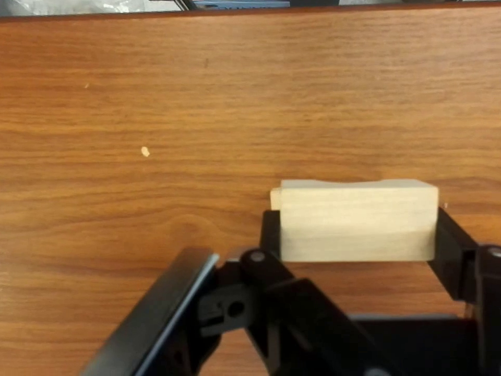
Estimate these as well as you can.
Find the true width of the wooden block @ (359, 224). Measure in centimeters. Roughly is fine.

3

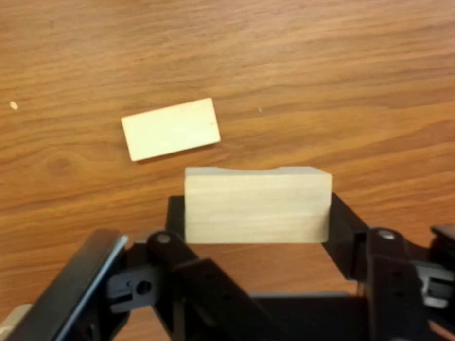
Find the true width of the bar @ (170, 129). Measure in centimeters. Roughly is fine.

3

